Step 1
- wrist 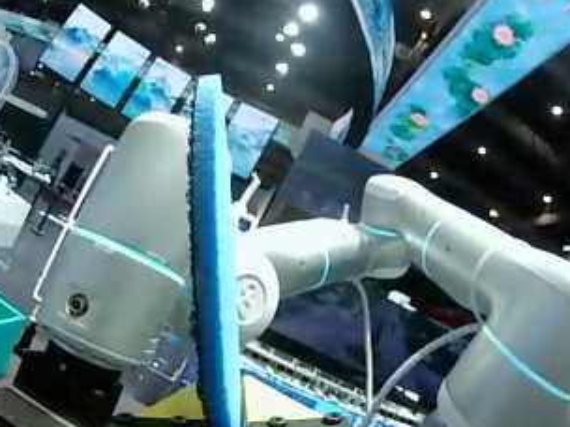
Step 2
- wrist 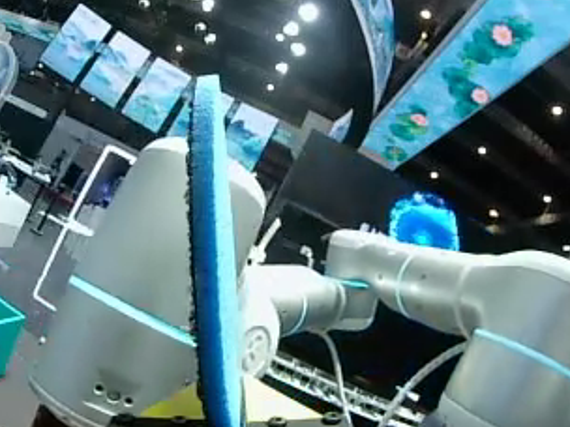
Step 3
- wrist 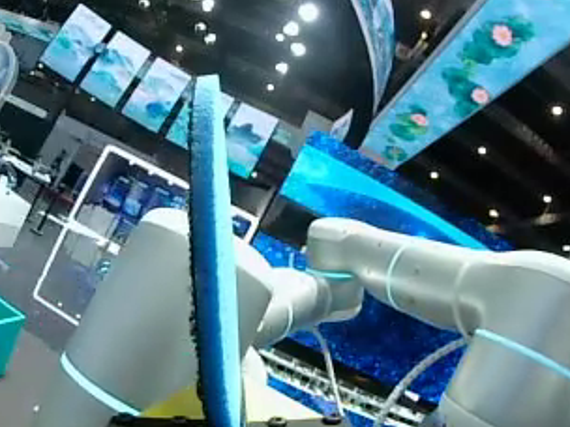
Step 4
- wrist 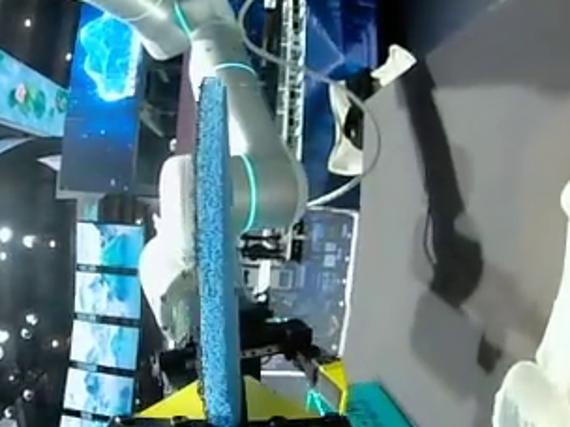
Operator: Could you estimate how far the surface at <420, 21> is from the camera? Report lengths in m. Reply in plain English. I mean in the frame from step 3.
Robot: The surface at <420, 21> sits about 4.56m away.
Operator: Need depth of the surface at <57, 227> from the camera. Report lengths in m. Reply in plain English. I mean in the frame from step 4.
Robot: The camera is 5.96m from the surface at <57, 227>.
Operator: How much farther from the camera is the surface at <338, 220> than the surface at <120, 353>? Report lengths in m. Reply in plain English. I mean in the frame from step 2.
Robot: About 2.25m.
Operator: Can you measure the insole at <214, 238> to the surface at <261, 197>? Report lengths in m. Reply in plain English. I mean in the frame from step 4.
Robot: Estimated: 0.34m.
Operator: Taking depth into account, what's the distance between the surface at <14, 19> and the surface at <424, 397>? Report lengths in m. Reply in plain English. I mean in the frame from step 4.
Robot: About 6.21m apart.
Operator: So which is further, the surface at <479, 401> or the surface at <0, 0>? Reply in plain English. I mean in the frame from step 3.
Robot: The surface at <0, 0> is the more distant one.
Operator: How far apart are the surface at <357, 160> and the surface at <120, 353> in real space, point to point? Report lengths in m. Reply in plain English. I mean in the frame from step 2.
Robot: Looks like 2.37m.
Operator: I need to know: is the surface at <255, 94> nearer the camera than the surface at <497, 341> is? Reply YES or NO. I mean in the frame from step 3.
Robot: NO
